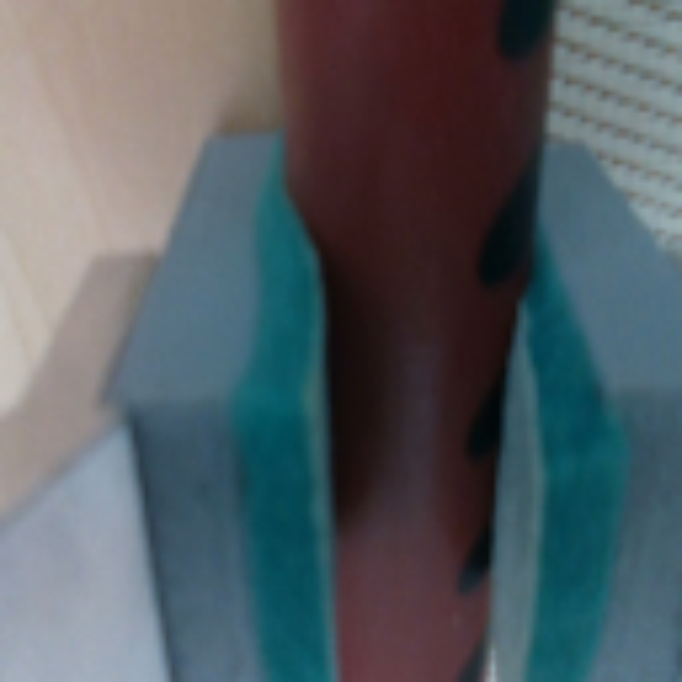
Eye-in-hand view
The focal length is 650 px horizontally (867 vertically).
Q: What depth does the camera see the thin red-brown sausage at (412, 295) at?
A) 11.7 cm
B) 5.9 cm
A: B) 5.9 cm
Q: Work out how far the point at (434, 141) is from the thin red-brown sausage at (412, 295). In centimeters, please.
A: 1.0 cm.
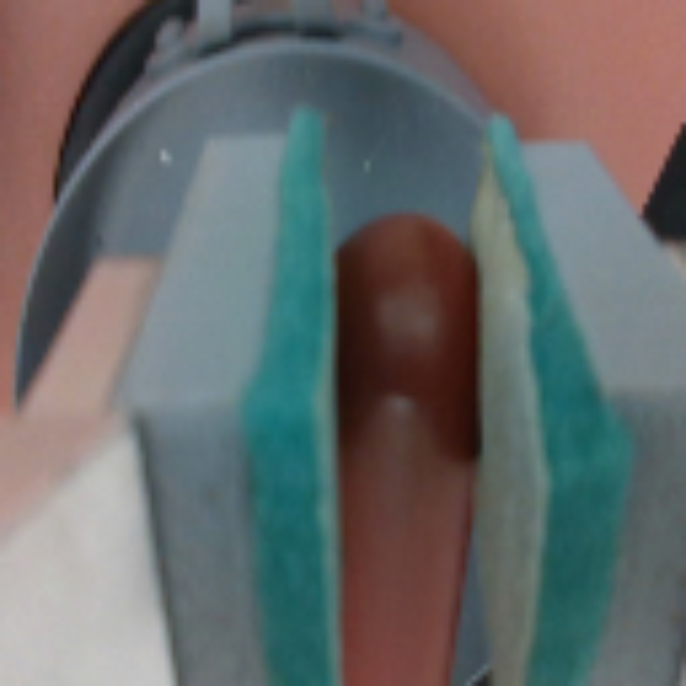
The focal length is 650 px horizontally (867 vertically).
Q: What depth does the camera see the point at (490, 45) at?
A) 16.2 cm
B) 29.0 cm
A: A) 16.2 cm
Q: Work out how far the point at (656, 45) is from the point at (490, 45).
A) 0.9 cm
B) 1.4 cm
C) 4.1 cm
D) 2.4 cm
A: C) 4.1 cm
